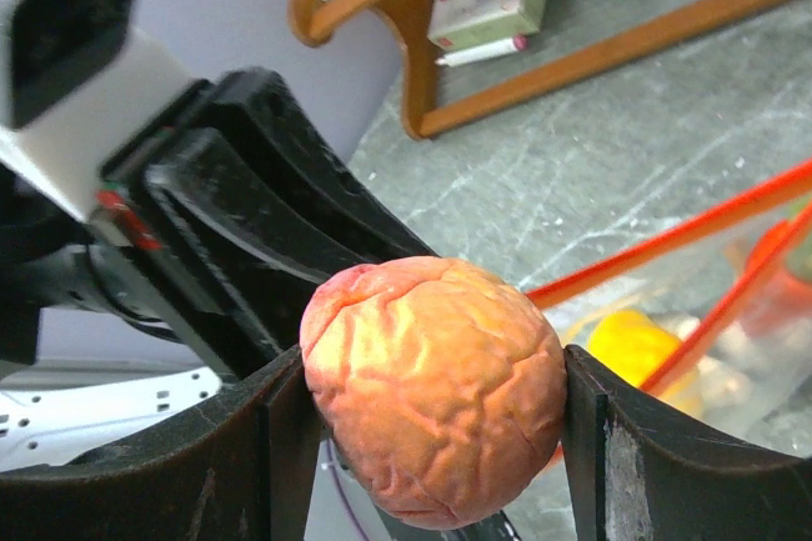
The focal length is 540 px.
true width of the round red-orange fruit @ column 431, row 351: 0.054 m
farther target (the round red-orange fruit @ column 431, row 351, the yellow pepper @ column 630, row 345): the yellow pepper
